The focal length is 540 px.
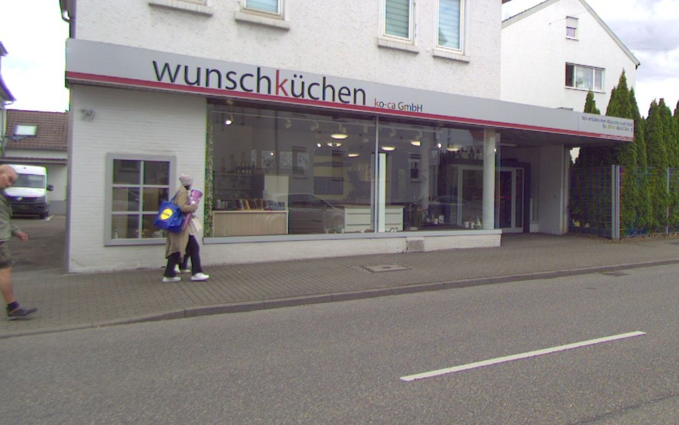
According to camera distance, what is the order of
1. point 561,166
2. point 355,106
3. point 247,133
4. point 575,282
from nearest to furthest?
point 575,282 → point 355,106 → point 247,133 → point 561,166

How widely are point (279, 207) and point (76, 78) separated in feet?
17.8

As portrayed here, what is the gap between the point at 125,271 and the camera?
9.44 meters

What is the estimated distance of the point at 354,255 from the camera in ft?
36.0

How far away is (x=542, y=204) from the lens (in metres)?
17.4

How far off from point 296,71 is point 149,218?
372 centimetres

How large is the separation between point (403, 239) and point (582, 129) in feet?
19.6

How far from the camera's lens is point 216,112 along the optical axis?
14000mm

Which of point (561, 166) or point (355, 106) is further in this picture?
point (561, 166)

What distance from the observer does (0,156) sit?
107ft

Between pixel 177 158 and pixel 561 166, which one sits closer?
pixel 177 158

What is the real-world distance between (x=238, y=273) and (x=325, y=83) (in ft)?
12.8

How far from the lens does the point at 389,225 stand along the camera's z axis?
12241 millimetres

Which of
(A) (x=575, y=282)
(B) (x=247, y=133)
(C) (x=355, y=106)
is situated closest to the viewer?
(A) (x=575, y=282)

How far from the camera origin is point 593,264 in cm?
1044

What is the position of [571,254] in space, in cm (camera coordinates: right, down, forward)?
(509, 90, 1136)

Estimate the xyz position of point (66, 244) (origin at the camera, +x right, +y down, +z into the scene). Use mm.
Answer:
(-4335, 468, 9451)

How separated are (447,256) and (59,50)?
7.52 metres

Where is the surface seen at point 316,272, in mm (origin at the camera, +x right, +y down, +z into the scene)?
(-360, 971, 9370)

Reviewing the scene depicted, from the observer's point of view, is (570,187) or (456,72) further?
(570,187)

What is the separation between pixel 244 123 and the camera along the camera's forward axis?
14296 millimetres

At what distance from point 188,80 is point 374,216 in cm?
464

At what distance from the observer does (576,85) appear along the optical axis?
99.8ft
